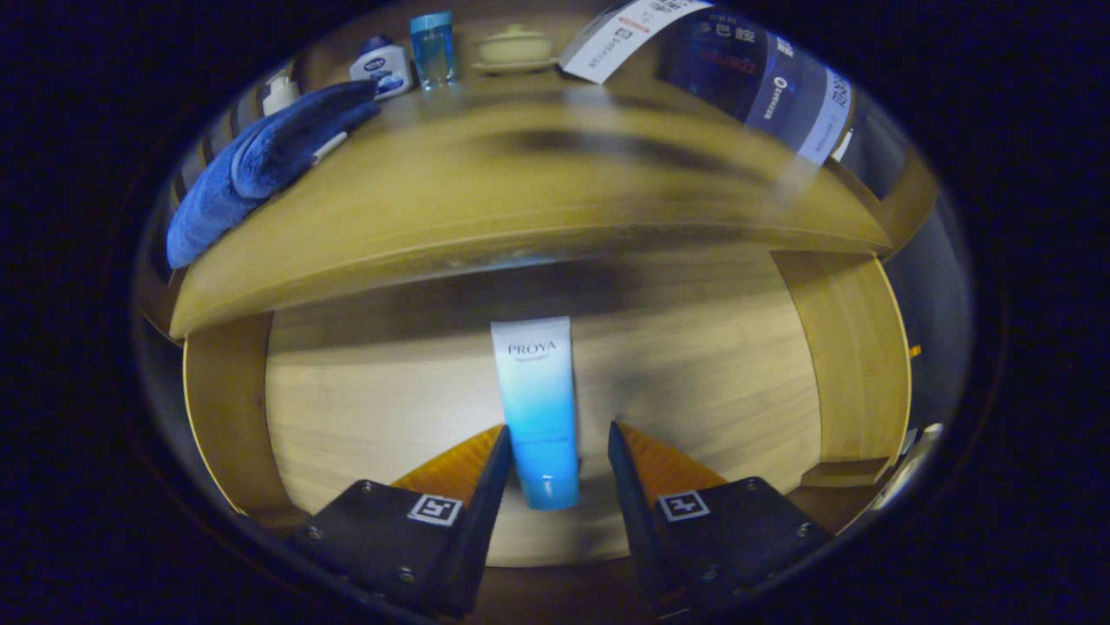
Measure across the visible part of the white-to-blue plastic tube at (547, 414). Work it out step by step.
True span ~ 3.9 cm
Endpoints: (505, 418), (576, 412)
Span in the image = sqrt((576 - 505)**2 + (418 - 412)**2) = 71 px
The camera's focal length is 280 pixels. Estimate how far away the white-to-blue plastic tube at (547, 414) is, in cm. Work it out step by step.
Distance from the camera = focal length * true span / span in the image = 280 * 3.9 / 71 = 15.4 cm
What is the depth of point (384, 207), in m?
0.068
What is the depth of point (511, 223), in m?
0.065
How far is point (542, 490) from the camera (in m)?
0.131
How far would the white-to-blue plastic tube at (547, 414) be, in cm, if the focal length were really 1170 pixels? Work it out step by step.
Distance from the camera = focal length * true span / span in the image = 1170 * 3.9 / 71 = 64.3 cm
